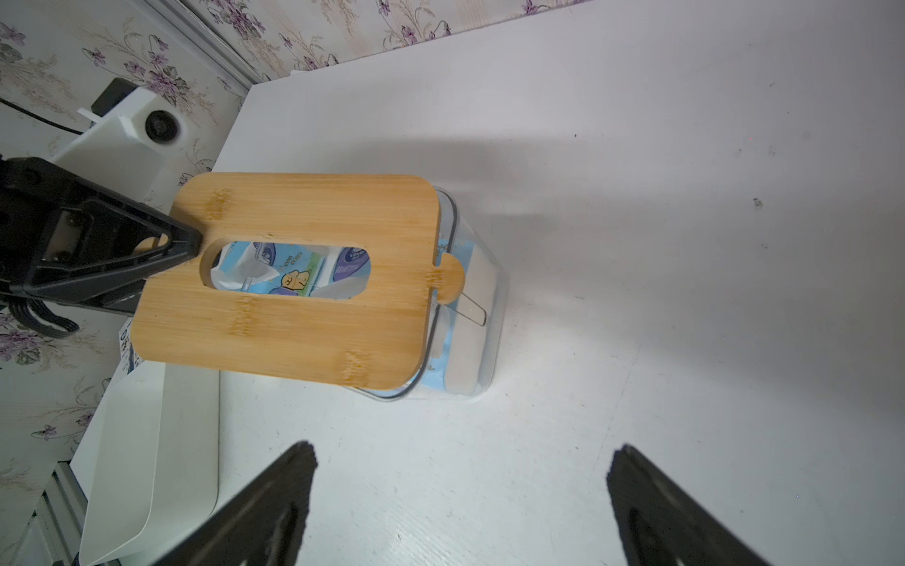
Input: From the wrist camera view, how far is the bamboo lid at pixel (303, 322) from the fingertips? (Unit: cm) Roughly is fine.
Output: about 11 cm
